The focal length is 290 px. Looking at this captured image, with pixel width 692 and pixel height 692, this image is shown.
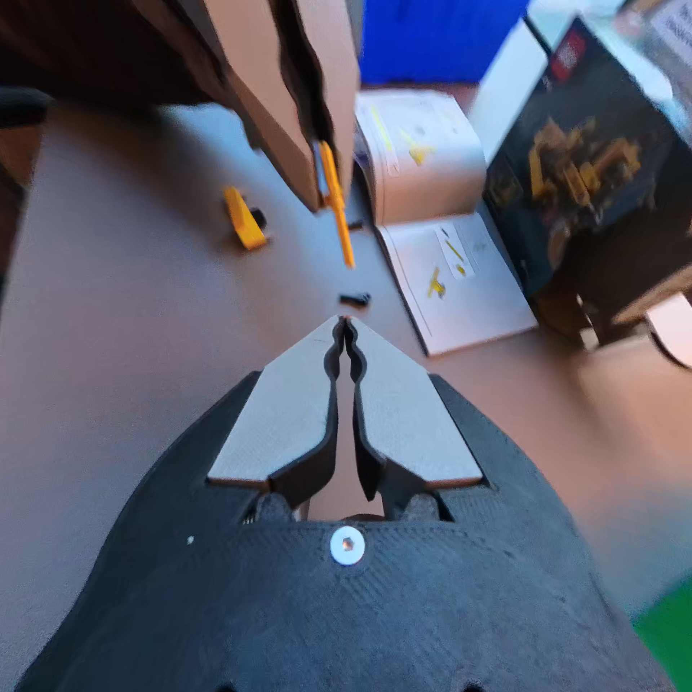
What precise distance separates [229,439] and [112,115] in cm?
34.0

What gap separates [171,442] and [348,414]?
10.6cm

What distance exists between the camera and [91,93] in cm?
24.0

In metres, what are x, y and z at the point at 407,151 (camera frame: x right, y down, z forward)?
(0.049, -0.157, 0.233)

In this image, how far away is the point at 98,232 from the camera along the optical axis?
0.697ft

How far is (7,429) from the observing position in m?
0.16

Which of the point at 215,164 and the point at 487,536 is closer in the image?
the point at 487,536

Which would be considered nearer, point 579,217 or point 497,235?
point 579,217

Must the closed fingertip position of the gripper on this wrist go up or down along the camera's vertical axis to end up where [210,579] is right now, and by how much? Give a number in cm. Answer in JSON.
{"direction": "down", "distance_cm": 5.1}

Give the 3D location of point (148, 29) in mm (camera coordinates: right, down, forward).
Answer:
(-129, -207, 190)

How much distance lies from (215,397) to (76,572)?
0.10 meters

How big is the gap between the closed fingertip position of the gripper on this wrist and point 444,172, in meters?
0.18

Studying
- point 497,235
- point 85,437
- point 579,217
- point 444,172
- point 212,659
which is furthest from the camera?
point 497,235

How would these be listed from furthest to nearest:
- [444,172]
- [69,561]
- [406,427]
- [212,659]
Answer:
1. [444,172]
2. [69,561]
3. [406,427]
4. [212,659]

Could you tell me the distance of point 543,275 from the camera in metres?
0.22

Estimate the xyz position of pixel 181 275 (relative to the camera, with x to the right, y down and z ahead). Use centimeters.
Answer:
(-11.8, -5.0, 20.9)

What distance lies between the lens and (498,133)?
327 millimetres

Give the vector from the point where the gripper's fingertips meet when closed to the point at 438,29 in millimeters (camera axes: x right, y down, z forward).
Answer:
(93, -303, 138)

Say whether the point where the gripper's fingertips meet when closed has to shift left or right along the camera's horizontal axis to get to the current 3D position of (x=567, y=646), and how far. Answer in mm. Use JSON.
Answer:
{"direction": "right", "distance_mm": 31}

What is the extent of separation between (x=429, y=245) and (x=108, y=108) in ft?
1.01

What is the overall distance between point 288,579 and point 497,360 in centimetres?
21.6

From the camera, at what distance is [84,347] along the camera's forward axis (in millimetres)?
182

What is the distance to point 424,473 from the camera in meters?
0.07

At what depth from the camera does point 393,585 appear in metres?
0.04

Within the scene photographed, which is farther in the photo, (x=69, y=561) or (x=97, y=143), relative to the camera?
(x=97, y=143)

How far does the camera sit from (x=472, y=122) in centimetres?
32.8

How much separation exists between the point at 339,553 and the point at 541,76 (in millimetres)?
312
